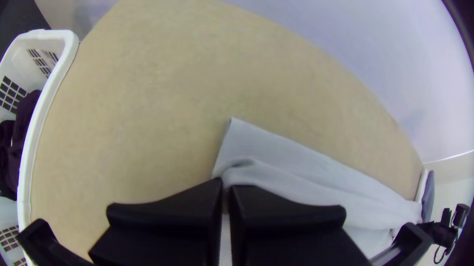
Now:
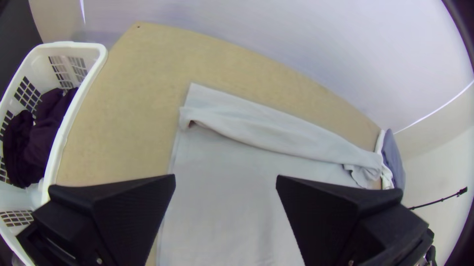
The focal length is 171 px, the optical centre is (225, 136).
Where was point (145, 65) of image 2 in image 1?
[135, 68]
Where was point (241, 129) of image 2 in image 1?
hidden
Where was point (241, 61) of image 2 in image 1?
[315, 72]
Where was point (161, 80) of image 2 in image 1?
[166, 106]
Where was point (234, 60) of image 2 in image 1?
[306, 69]
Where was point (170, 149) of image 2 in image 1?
hidden
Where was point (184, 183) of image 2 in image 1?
out of view
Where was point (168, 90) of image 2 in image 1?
[179, 134]
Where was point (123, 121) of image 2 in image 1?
[97, 198]
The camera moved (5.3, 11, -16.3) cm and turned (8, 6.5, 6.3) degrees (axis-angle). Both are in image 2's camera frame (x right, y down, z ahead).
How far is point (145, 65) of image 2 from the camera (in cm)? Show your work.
In image 1: (135, 68)
Lens distortion: too large to triangulate
Depth by eye ~ 30.5 cm
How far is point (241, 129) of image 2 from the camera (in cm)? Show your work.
In image 1: hidden, so can't triangulate
Depth by eye ~ 29.7 cm
